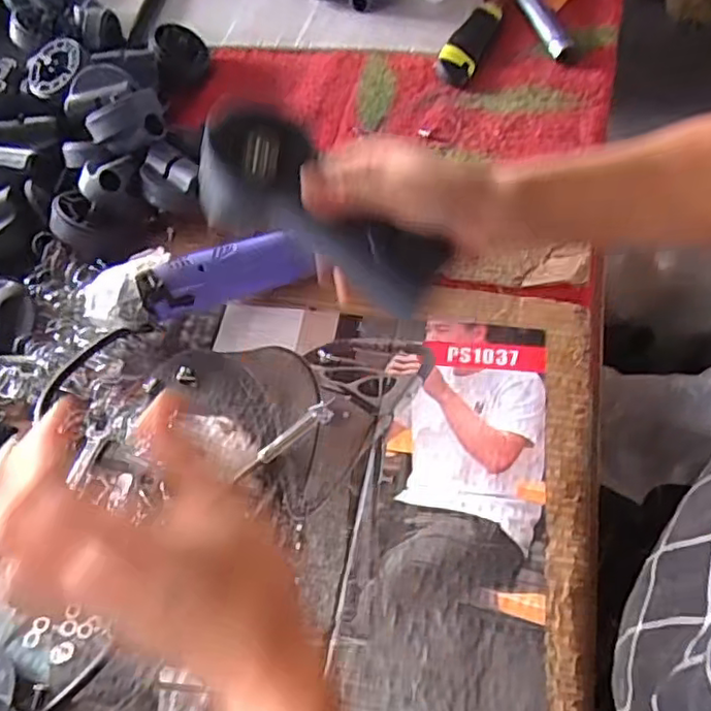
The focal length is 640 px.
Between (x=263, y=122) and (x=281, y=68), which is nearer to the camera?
(x=263, y=122)

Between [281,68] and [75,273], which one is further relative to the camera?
[281,68]

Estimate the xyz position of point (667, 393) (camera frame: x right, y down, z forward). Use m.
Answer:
(0.341, 0.042, 0.703)

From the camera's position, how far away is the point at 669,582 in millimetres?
287

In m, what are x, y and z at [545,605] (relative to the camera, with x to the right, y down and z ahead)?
(0.110, 0.145, 0.373)

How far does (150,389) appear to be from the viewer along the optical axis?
482mm

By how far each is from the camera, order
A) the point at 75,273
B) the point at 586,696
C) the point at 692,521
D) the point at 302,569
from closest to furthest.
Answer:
the point at 692,521 → the point at 586,696 → the point at 302,569 → the point at 75,273

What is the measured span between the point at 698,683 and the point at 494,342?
298 millimetres

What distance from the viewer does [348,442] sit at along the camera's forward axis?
45.1 centimetres

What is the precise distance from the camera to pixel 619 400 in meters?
0.727

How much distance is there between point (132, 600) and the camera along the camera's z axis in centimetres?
22.7

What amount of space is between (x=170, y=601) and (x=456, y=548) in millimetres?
215

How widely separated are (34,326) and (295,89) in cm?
37.3

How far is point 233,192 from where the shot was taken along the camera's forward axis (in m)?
0.375

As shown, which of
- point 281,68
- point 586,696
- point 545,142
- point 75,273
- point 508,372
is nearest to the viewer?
point 586,696

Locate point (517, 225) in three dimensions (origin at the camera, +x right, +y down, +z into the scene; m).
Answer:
(0.097, -0.077, 0.384)

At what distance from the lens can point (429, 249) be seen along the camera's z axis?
382 mm

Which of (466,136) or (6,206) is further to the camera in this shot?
(466,136)

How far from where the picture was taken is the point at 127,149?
57.4cm

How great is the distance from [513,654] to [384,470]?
138 mm

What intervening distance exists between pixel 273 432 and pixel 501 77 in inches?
18.89

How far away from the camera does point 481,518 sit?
0.408 m
